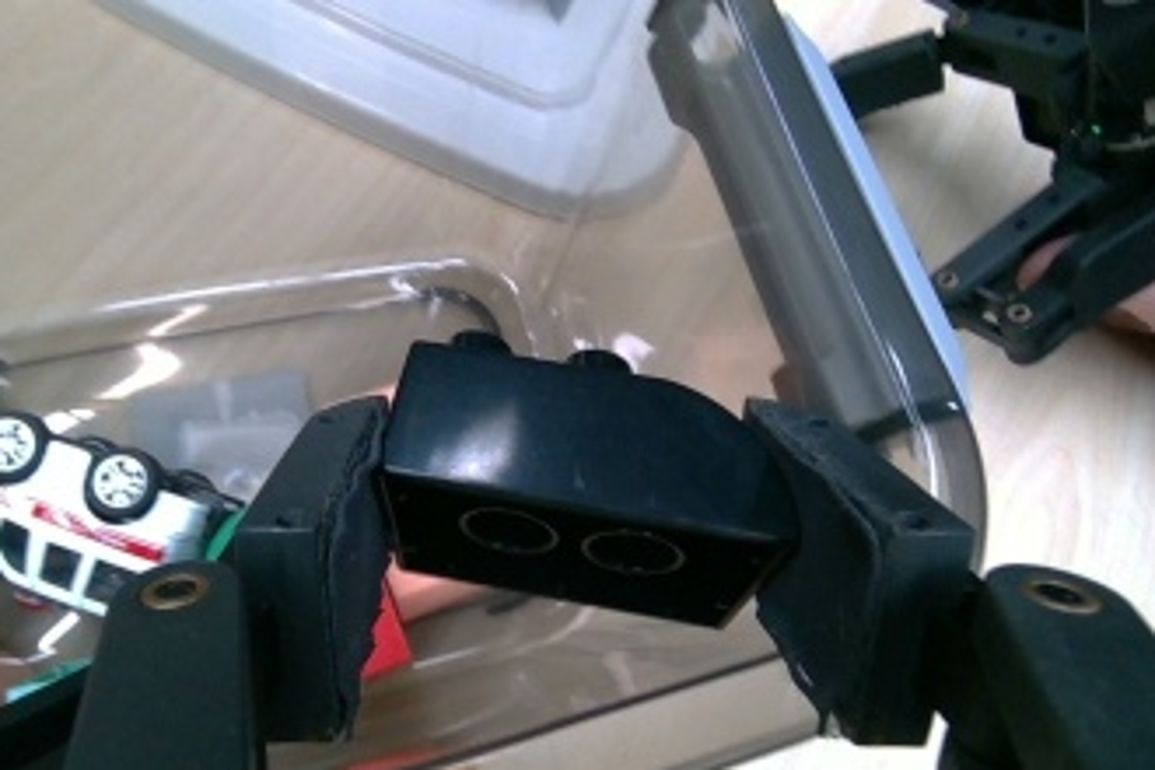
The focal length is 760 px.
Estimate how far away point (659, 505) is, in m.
0.083
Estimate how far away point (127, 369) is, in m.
0.229
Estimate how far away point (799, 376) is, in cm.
13.1
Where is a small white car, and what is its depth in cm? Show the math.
Pixel: (85, 516)
Opposite edges: (53, 597), (105, 441)
Size in pixels = √((105 - 53)² + (597 - 441)²) = 164 px
Physical size ≈ 3.8 cm
Depth = focal length × physical size / size in pixels = 760 × 3.8 / 164 = 17.6 cm
